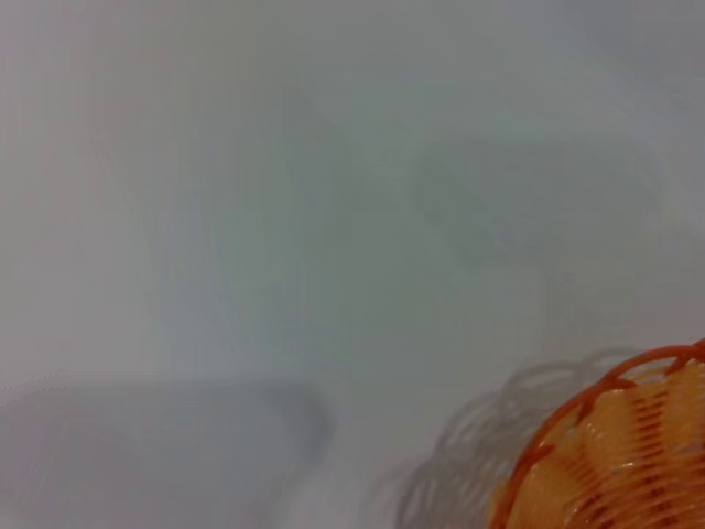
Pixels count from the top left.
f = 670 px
The spot at (674, 344) sits twenty-five centimetres from the camera.
Taking depth into account, the spot at (54, 428) and the spot at (674, 344) are twenty-two centimetres apart.
Measured in 3D, the distance from the spot at (583, 100) to the spot at (111, 147) is twenty centimetres.
